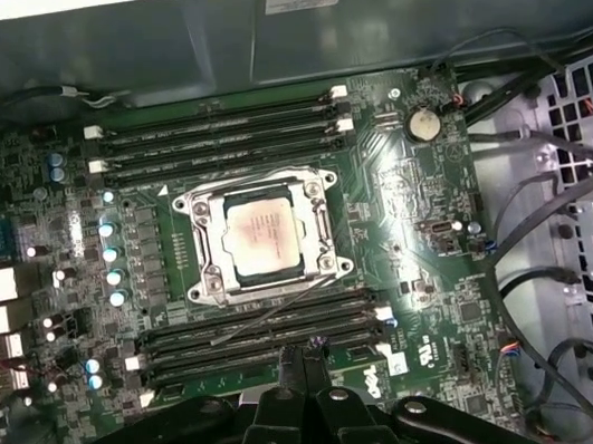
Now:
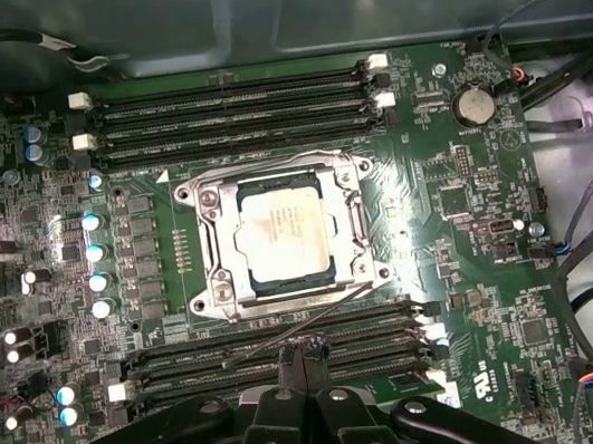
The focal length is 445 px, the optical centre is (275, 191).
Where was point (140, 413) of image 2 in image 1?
[150, 379]
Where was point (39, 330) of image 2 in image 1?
[69, 316]
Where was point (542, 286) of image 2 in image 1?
[477, 274]
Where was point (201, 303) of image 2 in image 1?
[197, 293]
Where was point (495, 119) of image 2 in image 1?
[442, 135]
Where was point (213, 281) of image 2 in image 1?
[206, 275]
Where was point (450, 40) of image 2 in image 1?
[405, 67]
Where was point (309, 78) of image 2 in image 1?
[283, 105]
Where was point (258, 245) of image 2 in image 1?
[241, 246]
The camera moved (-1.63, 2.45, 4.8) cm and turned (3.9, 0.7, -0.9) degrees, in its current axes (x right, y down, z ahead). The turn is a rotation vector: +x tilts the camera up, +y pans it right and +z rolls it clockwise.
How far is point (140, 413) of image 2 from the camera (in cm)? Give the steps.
Same point in image 1: (150, 379)
Lens distortion: small
Corrected for the turn = (150, 379) rotated by (-3.9, -0.7, 0.9) degrees = (137, 414)
Disparity in x = 137 - 140 = -3 px, too small to triangulate
Depth ≈ 19.9 cm
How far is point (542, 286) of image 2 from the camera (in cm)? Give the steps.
Same point in image 1: (477, 274)
Lens distortion: small
Corrected for the turn = (477, 274) rotated by (-3.9, -0.7, 0.9) degrees = (472, 308)
Disparity in x = 472 - 542 = -70 px
Pixels from centre = 472 - 275 = 197 px
Depth = (focal length * move right - pixels from centre * move ahead) / disparity = (445 * (-1.63) - 197 * 4.8) / (-70) = (-725.35 - 945.6) / (-70) = -1670.95 / (-70) = 23.9 cm
